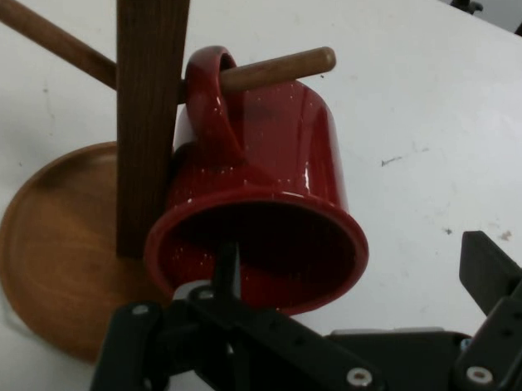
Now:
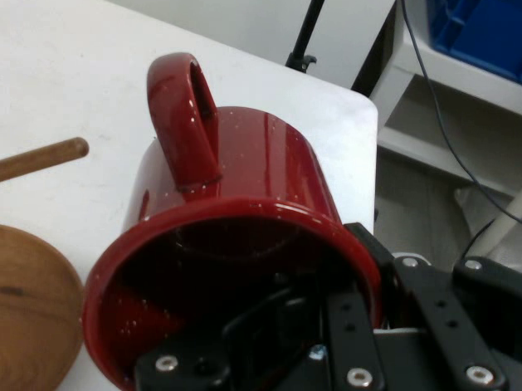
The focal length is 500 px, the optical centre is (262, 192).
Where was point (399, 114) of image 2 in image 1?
out of view
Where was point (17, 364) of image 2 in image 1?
hidden
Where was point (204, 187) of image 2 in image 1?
moved
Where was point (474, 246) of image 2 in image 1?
out of view
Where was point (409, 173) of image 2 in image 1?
out of view
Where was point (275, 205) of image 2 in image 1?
moved
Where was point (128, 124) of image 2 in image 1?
hidden
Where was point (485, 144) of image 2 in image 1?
out of view
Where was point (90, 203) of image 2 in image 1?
hidden
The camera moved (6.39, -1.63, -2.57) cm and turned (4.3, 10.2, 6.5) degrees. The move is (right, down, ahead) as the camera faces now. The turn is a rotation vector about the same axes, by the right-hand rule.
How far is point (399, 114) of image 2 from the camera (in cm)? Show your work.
Same point in image 1: out of view, so can't triangulate
Depth ≈ 123.9 cm
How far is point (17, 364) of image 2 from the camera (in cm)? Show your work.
Same point in image 1: hidden, so can't triangulate
Depth ≈ 29.9 cm
